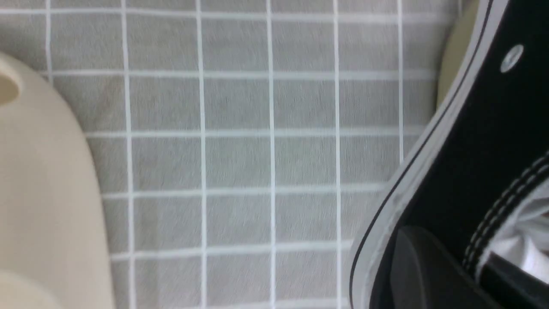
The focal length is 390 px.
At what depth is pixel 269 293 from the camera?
0.28 meters

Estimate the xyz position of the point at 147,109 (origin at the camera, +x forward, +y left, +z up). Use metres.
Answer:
(0.266, 0.088, 0.034)

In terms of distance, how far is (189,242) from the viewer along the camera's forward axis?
0.884 feet

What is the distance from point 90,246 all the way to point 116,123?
0.08 meters

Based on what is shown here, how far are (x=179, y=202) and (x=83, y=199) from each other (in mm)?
60

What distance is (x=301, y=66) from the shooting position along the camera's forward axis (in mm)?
281

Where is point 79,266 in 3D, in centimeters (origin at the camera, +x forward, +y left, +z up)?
(22.4, 11.3, -6.1)

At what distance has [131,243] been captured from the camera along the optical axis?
0.26 m

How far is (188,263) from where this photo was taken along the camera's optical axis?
0.884ft

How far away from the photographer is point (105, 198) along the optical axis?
0.26 meters

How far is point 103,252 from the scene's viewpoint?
0.799ft

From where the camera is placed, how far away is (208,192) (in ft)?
0.89

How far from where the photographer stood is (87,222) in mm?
233

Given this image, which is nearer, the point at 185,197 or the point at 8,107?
the point at 8,107

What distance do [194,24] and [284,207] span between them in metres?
0.14

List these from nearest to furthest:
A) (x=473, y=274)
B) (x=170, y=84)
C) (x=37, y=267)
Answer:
(x=473, y=274) < (x=37, y=267) < (x=170, y=84)

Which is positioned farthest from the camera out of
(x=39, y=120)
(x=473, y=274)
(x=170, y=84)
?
(x=170, y=84)

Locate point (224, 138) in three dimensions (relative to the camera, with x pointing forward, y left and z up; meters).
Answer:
(0.273, 0.037, 0.015)

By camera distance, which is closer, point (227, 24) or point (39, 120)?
point (39, 120)

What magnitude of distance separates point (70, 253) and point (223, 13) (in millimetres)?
183

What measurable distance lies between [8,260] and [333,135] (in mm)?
208

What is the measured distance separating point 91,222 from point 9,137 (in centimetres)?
6.5

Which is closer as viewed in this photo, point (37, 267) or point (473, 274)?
point (473, 274)
